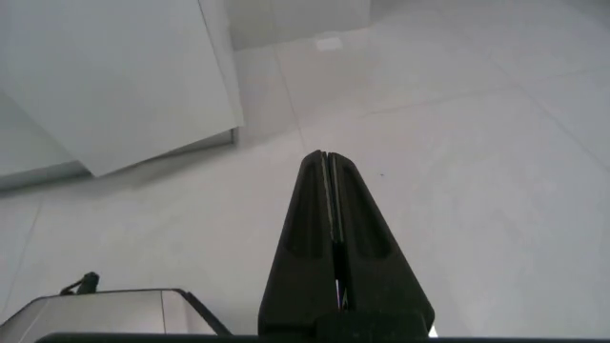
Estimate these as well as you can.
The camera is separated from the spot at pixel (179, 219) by 83.2cm.
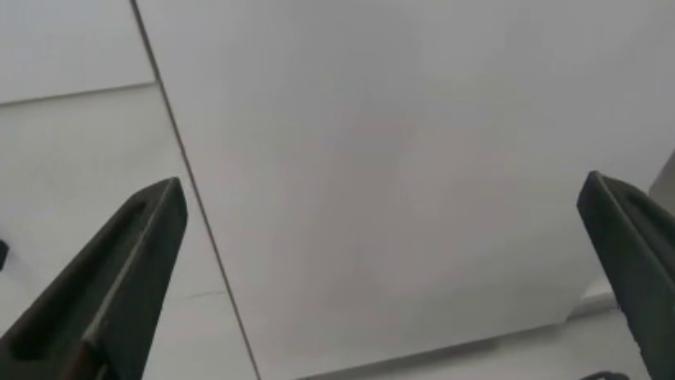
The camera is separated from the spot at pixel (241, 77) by 28.1cm.
